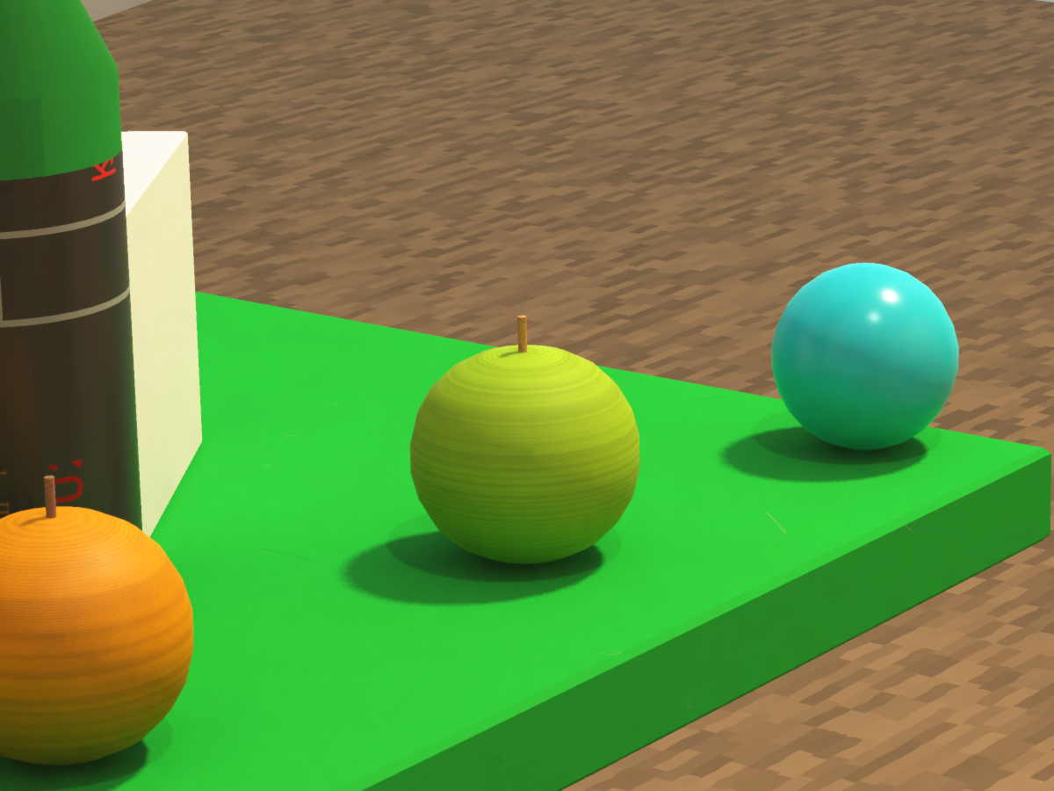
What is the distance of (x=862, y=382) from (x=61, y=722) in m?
0.33

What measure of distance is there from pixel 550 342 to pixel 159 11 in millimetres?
1988

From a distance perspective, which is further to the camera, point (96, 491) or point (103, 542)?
point (96, 491)

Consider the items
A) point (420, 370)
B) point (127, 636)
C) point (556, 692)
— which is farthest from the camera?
point (420, 370)

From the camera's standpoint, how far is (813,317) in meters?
1.20

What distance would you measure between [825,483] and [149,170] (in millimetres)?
220

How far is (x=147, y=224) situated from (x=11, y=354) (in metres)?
0.11

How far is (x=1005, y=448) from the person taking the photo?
4.024ft

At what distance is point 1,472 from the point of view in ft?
3.48

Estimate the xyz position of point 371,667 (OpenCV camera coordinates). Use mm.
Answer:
(-41, 71, 1054)

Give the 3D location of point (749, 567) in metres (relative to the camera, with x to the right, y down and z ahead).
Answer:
(0.062, 0.048, 1.125)

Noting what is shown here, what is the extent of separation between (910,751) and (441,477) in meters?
2.02

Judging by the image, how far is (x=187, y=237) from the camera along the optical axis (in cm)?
122.3

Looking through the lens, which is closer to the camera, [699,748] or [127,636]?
[127,636]

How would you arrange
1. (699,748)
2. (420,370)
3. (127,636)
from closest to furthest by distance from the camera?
(127,636)
(420,370)
(699,748)

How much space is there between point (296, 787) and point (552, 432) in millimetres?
165

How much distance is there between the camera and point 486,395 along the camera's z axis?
1.11m

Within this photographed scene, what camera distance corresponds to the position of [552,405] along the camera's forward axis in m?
1.10

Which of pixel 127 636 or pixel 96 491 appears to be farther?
pixel 96 491

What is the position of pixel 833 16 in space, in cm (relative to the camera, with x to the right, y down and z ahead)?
(44.9, -55.6, 590.7)

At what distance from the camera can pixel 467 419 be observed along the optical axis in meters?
1.10

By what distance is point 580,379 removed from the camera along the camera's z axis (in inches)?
43.81

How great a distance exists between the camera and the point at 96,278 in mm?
1061
